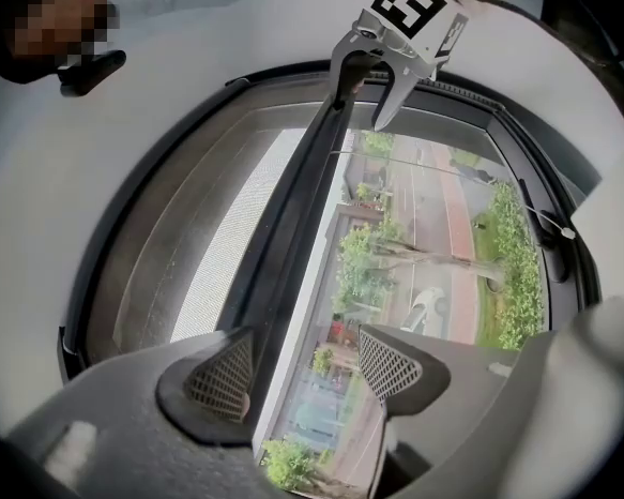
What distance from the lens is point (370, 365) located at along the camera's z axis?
0.09 m

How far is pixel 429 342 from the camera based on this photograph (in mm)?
66

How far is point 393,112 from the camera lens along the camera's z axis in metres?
0.15

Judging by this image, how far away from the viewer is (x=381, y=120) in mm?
163

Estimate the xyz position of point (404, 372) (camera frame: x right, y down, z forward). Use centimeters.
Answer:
(4.5, 6.0, 6.3)

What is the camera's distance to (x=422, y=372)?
0.05 m

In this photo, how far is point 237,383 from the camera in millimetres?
78

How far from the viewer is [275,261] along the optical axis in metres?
0.11

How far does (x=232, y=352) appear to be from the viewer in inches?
2.90

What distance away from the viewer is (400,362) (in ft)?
0.22
